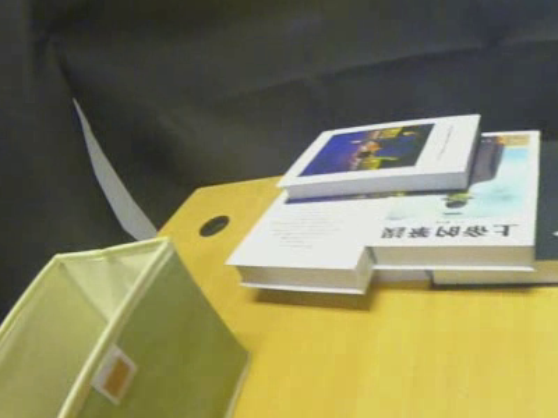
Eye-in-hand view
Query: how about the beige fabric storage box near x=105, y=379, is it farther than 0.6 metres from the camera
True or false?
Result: false
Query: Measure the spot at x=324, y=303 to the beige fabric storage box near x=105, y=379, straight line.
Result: around 0.270 metres
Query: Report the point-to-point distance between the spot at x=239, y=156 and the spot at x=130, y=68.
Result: around 0.348 metres
